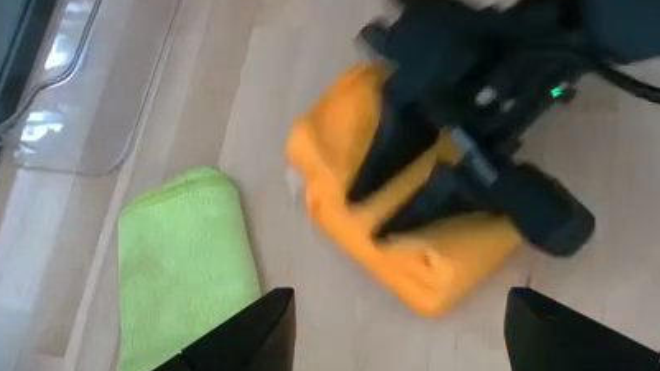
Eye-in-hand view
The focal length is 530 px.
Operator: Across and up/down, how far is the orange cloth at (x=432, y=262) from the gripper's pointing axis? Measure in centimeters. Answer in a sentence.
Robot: The alignment correction needed for the orange cloth at (x=432, y=262) in the gripper's own frame is 3.8 centimeters right and 7.2 centimeters down.
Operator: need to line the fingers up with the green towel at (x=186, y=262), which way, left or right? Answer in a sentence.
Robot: In this image, the green towel at (x=186, y=262) sits on the gripper's left.
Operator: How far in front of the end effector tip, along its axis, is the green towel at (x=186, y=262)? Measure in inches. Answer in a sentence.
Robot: The fingertips would draw even with the green towel at (x=186, y=262) after a forward move of 10.0 inches.
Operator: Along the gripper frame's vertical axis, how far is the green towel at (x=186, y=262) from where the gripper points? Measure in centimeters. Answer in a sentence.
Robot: The gripper's vertical error to the green towel at (x=186, y=262), expressed in its own frame, is 9.7 centimeters down.
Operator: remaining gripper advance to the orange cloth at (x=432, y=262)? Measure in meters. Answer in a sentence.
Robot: The approach depth from the fingertips to the orange cloth at (x=432, y=262) is about 0.197 meters.
